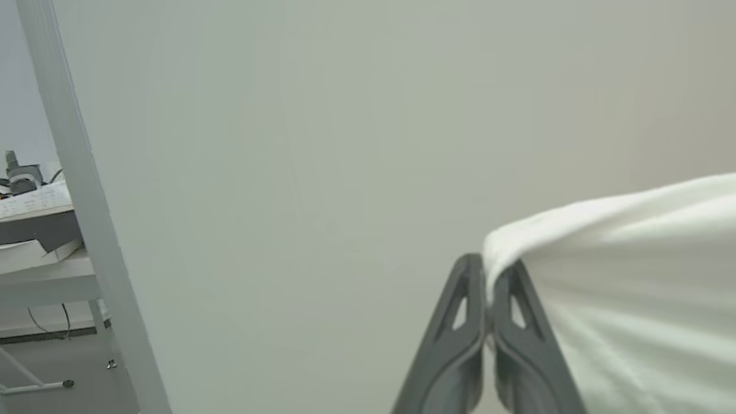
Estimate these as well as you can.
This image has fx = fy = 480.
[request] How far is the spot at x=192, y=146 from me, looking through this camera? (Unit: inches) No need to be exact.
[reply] 13 in, roughly.
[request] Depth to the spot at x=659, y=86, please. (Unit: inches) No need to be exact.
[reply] I'd estimate 11 in.
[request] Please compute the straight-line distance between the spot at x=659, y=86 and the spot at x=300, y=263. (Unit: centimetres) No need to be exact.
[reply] Approximately 27 cm.
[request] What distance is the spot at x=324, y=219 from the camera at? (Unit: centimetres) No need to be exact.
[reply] It's 33 cm away.
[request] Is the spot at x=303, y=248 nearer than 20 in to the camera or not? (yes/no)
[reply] Yes
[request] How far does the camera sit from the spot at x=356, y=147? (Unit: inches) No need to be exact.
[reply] Maybe 12 in.
